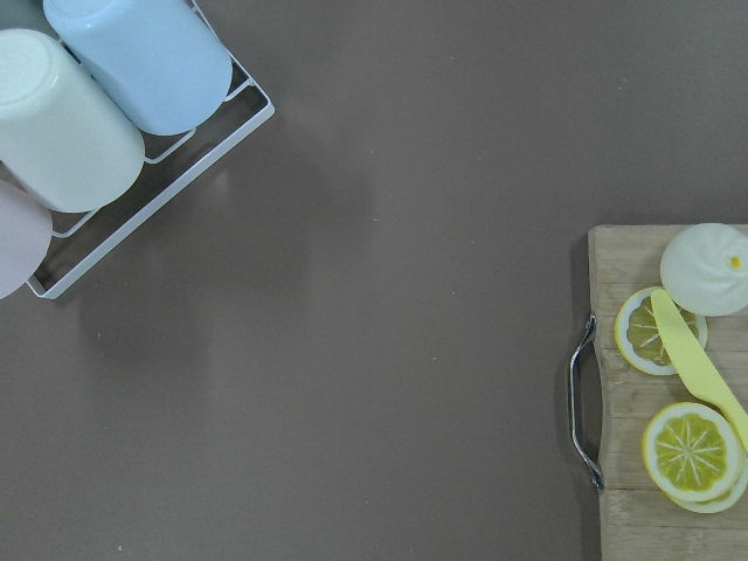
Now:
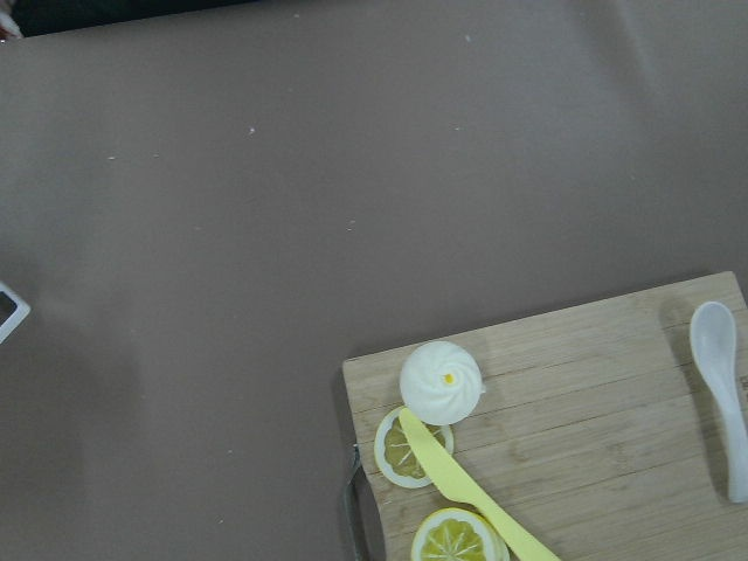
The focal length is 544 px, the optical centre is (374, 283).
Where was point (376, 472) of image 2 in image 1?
[613, 349]
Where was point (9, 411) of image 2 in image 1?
[243, 206]
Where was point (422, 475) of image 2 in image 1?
[666, 363]
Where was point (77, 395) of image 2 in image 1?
[309, 204]
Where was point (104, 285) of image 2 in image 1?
[350, 99]
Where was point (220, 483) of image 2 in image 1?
[437, 322]
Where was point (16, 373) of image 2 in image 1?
[254, 170]
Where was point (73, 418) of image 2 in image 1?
[302, 226]
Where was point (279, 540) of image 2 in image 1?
[489, 393]
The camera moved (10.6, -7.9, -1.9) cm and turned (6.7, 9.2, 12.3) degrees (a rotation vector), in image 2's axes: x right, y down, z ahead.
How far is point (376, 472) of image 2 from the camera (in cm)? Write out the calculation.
Same point in image 1: (613, 349)
Lens distortion: small
Without the rotation = (613, 349) rotated by (-6.7, -9.2, -12.3) degrees = (533, 367)
Disparity in x = 533 - 376 = 157 px
Pixels from centre = 533 - 374 = 159 px
Depth = (focal length × move right - pixels from centre × move ahead) / disparity = (544 × 10.6 - 159 × (-1.9)) / 157 = (5766.4 - (-302.1)) / 157 = 6068.5 / 157 = 38.7 cm
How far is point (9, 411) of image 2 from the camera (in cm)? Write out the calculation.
Same point in image 1: (243, 206)
Lens distortion: small
Without the rotation = (243, 206) rotated by (-6.7, -9.2, -12.3) degrees = (140, 308)
Disparity in x = 140 - 9 = 131 px
Pixels from centre = 140 - 374 = -234 px
Depth = (focal length × move right - pixels from centre × move ahead) / disparity = (544 × 10.6 - (-234) × (-1.9)) / 131 = (5766.4 - 444.6) / 131 = 5321.8 / 131 = 40.6 cm
